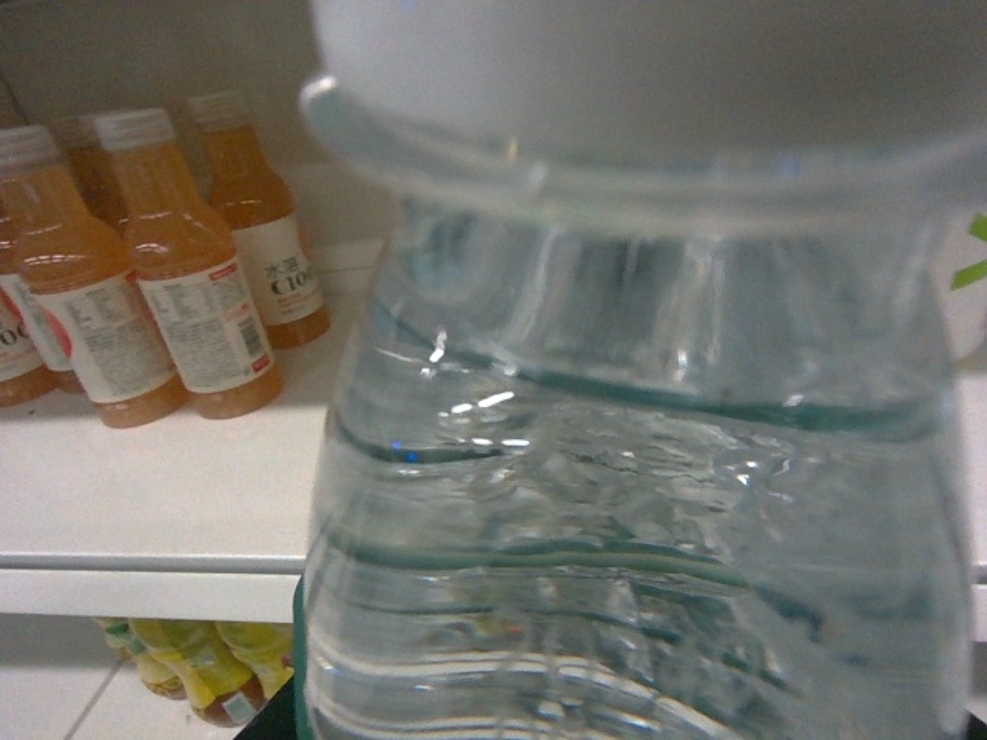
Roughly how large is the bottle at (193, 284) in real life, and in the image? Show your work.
True span ≈ 19.8 cm
Endpoints: (131, 111), (240, 414)
Span in pixels = √((240 − 131)² + (414 − 111)²) = 322 px
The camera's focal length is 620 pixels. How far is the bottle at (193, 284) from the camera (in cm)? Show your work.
Distance = focal length × true span ÷ span in pixels = 620 × 19.8 ÷ 322 = 38.1 cm
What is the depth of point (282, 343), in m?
0.509
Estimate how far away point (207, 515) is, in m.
0.346
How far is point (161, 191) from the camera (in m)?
0.375
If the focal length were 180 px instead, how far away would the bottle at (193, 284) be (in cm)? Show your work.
Distance = focal length × true span ÷ span in pixels = 180 × 19.8 ÷ 322 = 11.1 cm
